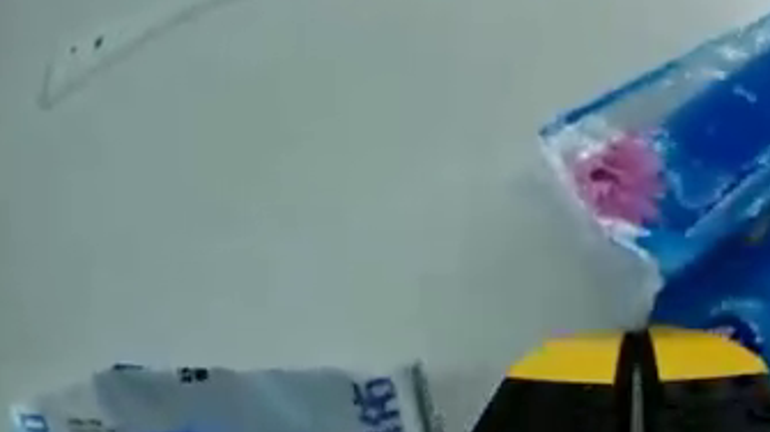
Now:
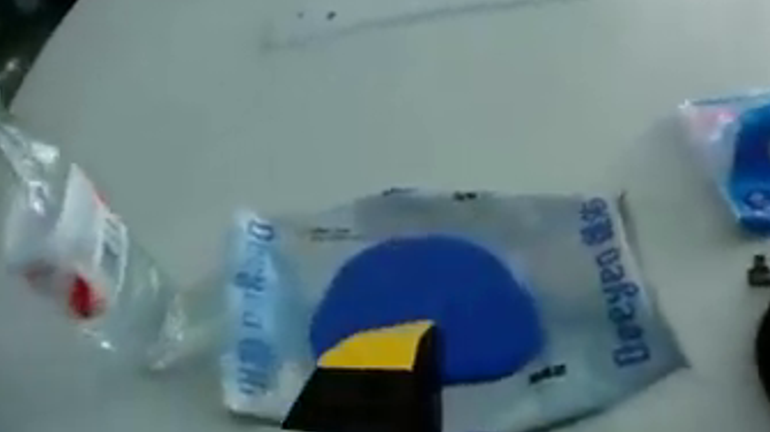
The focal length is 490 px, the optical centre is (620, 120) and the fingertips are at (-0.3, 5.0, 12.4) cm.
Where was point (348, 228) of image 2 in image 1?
[99, 419]
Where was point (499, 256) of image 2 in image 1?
out of view
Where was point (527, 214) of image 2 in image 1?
[279, 398]
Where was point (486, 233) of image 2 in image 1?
[237, 426]
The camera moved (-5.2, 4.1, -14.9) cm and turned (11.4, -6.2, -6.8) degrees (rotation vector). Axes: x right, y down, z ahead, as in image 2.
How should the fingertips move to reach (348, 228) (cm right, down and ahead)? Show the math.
Same point in image 1: (99, 419)
Lens distortion: too large to triangulate
Estimated depth ~ 21.6 cm
Right of the camera ~ -13.8 cm
Down from the camera ~ 5.5 cm
Offset = (right, down, depth) - fingertips = (-13.8, 5.5, 21.6) - (-0.3, 5.0, 12.4) = (-13.5, 0.5, 9.2) cm
Is that point where the fingertips would close? no
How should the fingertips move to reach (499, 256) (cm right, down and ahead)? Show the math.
Same point in image 1: out of view, so can't triangulate
Estimated depth ~ 22.4 cm
Right of the camera ~ -5.8 cm
Down from the camera ~ 6.5 cm
Offset = (right, down, depth) - fingertips = (-5.8, 6.5, 22.4) - (-0.3, 5.0, 12.4) = (-5.5, 1.5, 10.0) cm
Is that point where the fingertips would close? no
